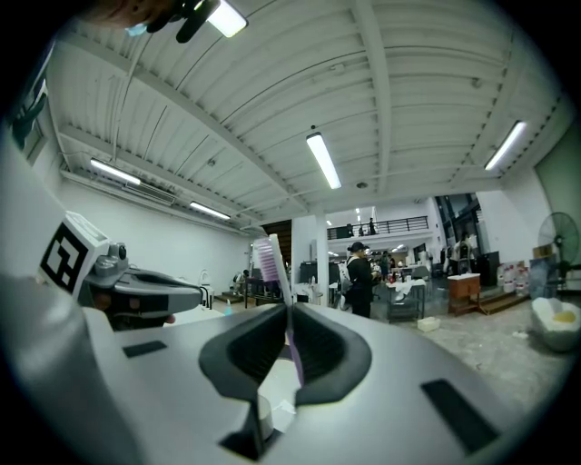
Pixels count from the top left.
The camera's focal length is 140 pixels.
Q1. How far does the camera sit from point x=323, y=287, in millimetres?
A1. 3039 millimetres.

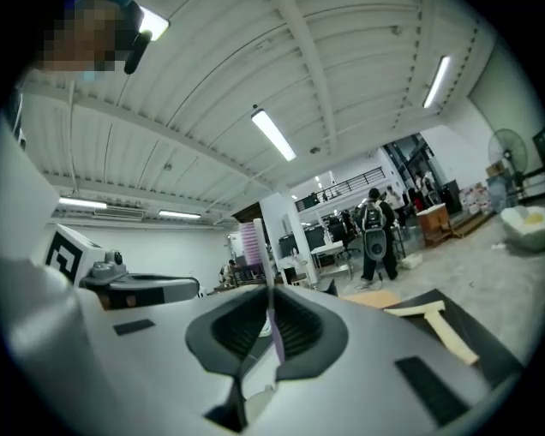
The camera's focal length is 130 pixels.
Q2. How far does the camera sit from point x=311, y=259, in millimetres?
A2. 3009 millimetres.

